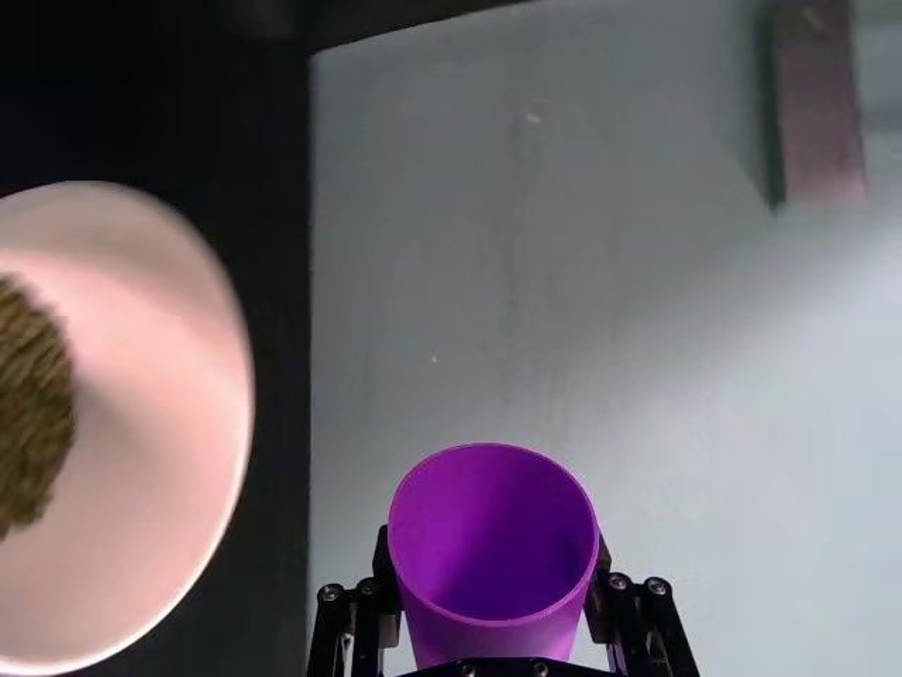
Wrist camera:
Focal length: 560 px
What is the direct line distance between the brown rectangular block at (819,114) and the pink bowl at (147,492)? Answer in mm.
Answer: approx. 788 millimeters
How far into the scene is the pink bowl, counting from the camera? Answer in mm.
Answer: approx. 209 millimeters
